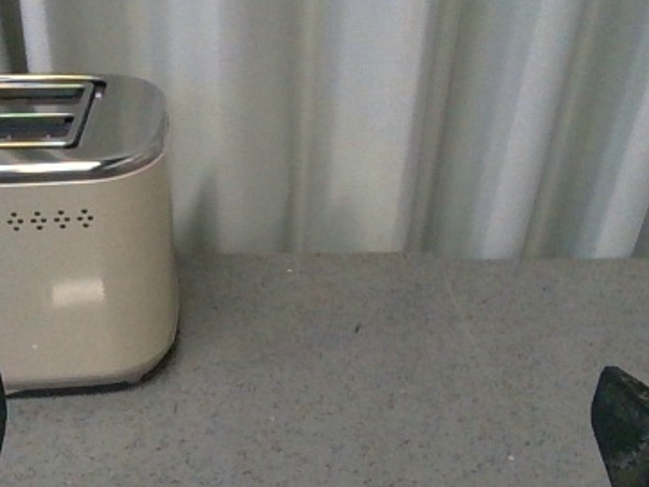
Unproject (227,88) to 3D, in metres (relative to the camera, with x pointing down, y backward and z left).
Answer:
(-0.127, -0.581, 0.080)

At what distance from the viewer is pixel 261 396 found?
0.502 metres

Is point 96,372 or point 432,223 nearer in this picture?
point 96,372

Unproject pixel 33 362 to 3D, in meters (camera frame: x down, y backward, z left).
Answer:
(0.079, -0.454, 0.192)

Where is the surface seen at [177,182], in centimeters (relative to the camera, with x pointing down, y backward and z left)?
(-5.7, -65.5, 13.8)

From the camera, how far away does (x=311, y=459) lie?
459 mm

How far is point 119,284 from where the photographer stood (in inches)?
17.25

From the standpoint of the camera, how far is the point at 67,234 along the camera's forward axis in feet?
1.330

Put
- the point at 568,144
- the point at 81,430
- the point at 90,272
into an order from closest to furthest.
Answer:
the point at 90,272, the point at 81,430, the point at 568,144

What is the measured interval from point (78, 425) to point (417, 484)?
0.221 meters

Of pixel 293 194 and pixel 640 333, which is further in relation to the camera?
pixel 293 194

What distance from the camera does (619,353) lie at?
57.8 cm

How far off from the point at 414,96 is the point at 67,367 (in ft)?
1.119

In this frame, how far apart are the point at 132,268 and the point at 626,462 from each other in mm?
376

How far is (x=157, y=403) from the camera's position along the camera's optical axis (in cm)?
48.6

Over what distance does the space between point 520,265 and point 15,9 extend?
49.4 centimetres

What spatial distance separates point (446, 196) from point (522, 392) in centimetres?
22.8

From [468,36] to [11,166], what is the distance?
0.404 metres

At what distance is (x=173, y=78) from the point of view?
60.6cm

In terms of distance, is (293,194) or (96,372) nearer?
(96,372)

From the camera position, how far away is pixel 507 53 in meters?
0.610

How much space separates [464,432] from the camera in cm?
49.2

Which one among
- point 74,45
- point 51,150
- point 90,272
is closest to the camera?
point 51,150
